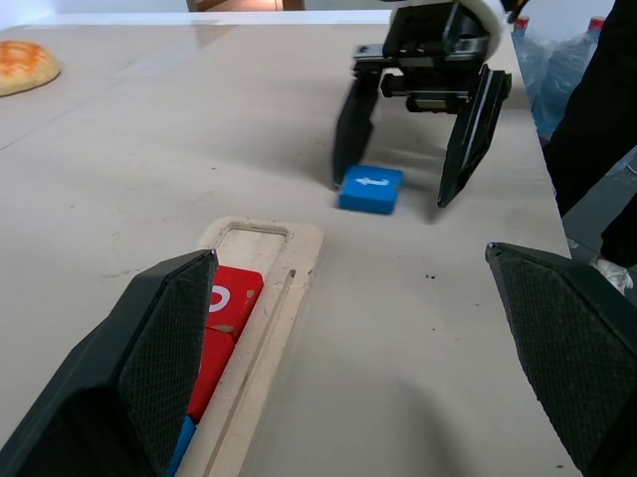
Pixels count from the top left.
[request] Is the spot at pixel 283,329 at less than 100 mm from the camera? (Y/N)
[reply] N
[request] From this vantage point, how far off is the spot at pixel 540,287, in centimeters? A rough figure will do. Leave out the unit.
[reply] 8
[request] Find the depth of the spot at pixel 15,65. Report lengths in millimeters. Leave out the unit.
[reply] 342
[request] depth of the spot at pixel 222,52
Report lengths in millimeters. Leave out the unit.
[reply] 454
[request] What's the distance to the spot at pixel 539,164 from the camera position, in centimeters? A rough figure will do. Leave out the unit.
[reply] 24
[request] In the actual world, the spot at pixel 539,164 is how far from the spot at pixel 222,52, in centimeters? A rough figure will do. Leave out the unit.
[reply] 37
